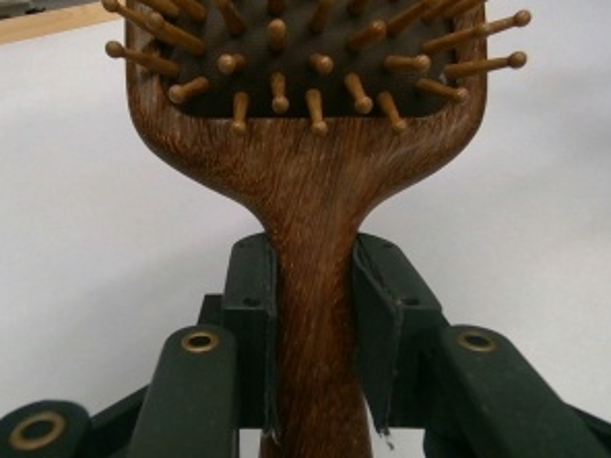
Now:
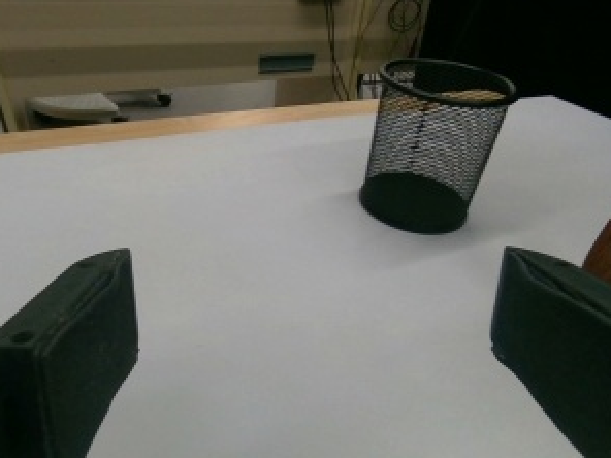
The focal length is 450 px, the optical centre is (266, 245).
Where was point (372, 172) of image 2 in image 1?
hidden
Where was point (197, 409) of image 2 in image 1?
[88, 371]
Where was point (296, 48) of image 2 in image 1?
out of view
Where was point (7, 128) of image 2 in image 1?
out of view
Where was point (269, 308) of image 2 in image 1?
[172, 240]
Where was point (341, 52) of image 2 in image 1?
out of view
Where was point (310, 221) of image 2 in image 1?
hidden
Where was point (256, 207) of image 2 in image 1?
hidden
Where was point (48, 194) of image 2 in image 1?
out of view
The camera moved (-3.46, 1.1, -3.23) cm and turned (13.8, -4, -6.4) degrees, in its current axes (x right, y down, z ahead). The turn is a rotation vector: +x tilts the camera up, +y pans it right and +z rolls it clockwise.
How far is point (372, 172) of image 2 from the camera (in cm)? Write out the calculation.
Same point in image 1: hidden, so can't triangulate
Depth by eye ≈ 32.5 cm
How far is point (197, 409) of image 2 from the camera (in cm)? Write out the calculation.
Same point in image 1: (88, 371)
Lens distortion: small
Corrected for the turn = (88, 371) rotated by (-13.8, 4, 6.4) degrees = (88, 472)
Shift in x = 88 - 197 = -109 px
Pixels from centre = 88 - 266 = -178 px
Depth = (focal length * move right - pixels from centre * move ahead) / shift = (450 * (-3.46) - (-178) * (-3.23)) / (-109) = (-1557 - 574.94) / (-109) = -2131.94 / (-109) = 19.6 cm
